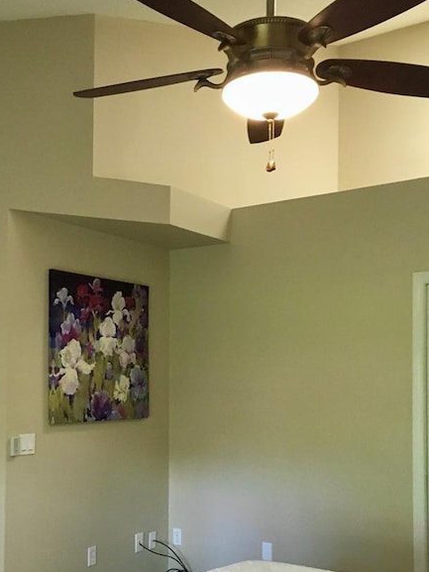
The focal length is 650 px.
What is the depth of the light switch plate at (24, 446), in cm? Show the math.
Edge pixels: (9, 445), (35, 445)
Real size ≈ 14.4 cm
Apparent size = 35 − 9 = 26 px
Depth = focal length × real size / apparent size = 650 × 14.4 / 26 = 360.0 cm
